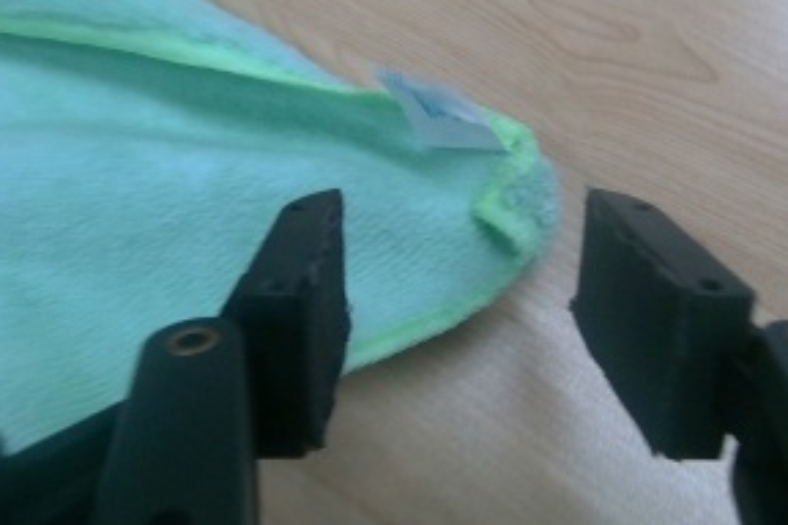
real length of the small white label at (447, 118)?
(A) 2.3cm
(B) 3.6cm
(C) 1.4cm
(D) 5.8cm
B

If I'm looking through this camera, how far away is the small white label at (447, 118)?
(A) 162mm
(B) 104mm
A

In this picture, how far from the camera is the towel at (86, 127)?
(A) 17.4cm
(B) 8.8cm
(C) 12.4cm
A

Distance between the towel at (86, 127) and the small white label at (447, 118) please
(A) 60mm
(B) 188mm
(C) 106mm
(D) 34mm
C

